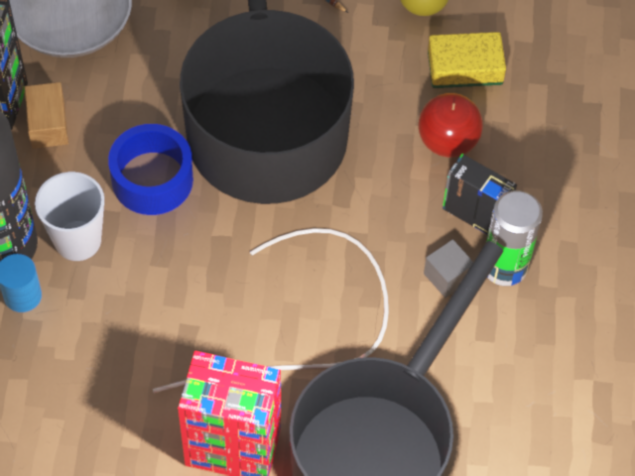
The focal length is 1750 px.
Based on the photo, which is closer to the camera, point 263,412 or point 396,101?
point 263,412

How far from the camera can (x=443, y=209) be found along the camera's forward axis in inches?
81.00

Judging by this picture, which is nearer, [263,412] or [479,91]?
[263,412]

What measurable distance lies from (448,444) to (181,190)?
45.1cm

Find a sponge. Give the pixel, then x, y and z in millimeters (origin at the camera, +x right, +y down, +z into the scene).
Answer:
[466,59], at (181, -216, 2121)

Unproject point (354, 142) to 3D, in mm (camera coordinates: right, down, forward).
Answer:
(45, -115, 2100)

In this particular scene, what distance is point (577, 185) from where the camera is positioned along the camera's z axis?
2077mm

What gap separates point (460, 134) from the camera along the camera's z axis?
6.689 ft

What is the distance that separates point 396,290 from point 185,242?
0.25m

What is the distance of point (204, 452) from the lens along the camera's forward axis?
6.060 ft

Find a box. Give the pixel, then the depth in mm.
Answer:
[230, 416], 1753 mm

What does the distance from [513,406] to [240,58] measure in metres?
0.54

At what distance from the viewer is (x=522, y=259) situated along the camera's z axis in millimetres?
1954

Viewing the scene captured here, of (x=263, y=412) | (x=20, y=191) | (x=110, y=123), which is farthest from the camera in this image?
(x=110, y=123)

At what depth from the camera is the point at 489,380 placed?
195.2cm

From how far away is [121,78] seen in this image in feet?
7.01

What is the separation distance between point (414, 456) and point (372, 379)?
9.6 cm

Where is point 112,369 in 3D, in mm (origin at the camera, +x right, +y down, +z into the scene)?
(-228, 146, 1949)

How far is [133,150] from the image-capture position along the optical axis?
6.785ft
